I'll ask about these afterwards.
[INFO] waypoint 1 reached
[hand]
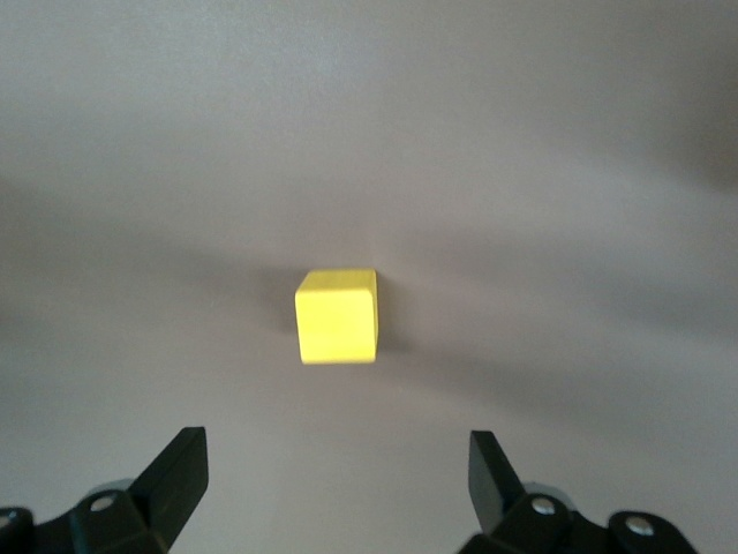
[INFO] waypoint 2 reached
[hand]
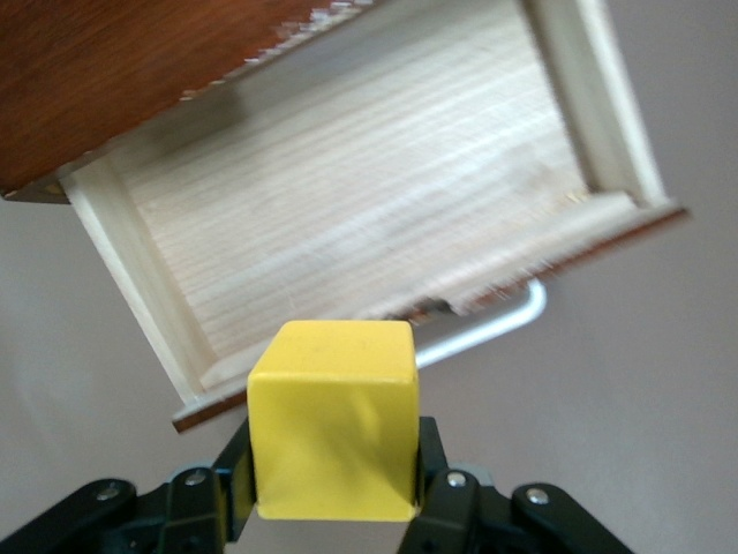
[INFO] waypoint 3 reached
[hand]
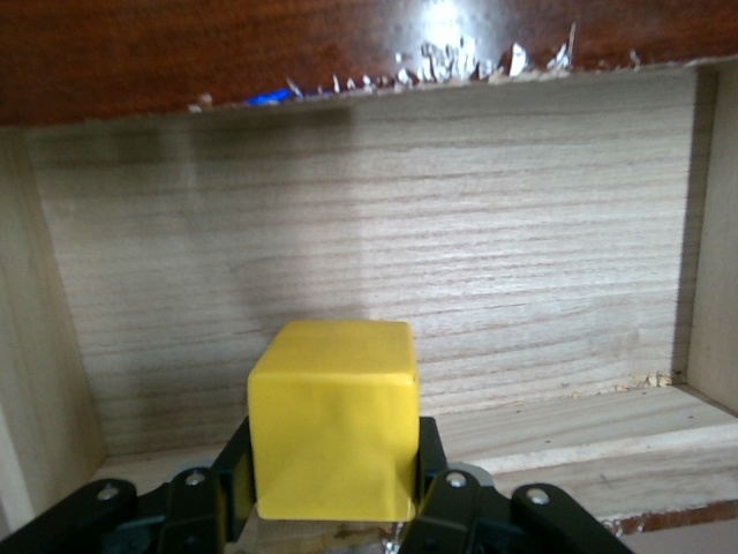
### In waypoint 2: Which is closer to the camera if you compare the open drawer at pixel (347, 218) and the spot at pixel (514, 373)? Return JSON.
{"result": "open drawer at pixel (347, 218)"}

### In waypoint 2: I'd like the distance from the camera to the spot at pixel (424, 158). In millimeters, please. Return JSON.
{"result_mm": 307}

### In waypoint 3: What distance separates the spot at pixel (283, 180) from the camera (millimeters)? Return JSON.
{"result_mm": 195}

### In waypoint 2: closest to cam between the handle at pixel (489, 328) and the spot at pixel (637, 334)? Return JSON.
{"result": "handle at pixel (489, 328)"}

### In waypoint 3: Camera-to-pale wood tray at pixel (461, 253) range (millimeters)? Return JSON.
{"result_mm": 211}

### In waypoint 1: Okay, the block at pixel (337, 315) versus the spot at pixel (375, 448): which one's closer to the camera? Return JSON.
{"result": "block at pixel (337, 315)"}

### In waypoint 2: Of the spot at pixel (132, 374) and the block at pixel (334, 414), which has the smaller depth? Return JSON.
{"result": "block at pixel (334, 414)"}

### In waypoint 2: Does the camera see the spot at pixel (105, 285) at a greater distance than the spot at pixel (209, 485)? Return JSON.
{"result": true}

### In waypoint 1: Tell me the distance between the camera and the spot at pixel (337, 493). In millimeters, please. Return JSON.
{"result_mm": 383}

